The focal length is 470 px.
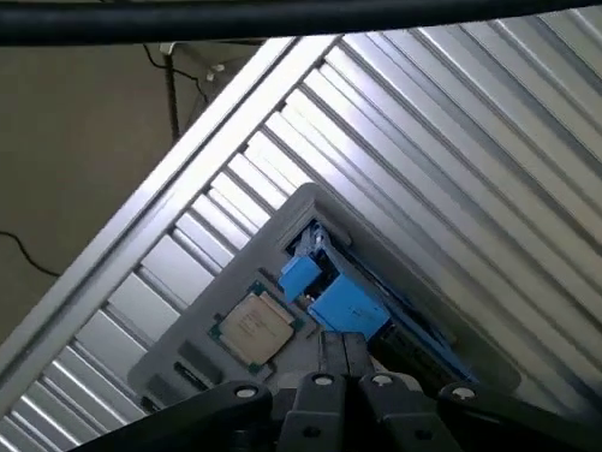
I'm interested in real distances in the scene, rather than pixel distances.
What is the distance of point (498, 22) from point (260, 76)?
0.169m

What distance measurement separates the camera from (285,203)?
33.6 centimetres

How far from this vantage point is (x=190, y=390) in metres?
0.348

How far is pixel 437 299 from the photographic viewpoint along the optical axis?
0.343m

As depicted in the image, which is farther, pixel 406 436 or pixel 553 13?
pixel 553 13

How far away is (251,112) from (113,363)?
0.217 meters

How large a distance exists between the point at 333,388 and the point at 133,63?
1.252m

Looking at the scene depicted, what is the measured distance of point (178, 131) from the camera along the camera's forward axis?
1161mm

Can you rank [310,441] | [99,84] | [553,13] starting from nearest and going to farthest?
[310,441]
[553,13]
[99,84]

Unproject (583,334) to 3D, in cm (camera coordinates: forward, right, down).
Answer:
(34.5, 20.8, 8.0)

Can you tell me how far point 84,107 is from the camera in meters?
1.213

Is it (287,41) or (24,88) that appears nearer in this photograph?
(287,41)

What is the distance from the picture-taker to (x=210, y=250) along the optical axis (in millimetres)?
347

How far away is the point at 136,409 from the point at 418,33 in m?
0.349

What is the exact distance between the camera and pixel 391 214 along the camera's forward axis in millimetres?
340

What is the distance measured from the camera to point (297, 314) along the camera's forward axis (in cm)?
33.3

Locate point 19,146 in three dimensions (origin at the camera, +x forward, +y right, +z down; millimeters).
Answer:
(1238, -740, -211)

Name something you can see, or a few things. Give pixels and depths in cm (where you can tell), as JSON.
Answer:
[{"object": "disk", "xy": [337, 301], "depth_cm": 18.2}, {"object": "square silver processor chip", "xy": [257, 326], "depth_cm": 33.0}, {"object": "black cable", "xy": [282, 12]}]
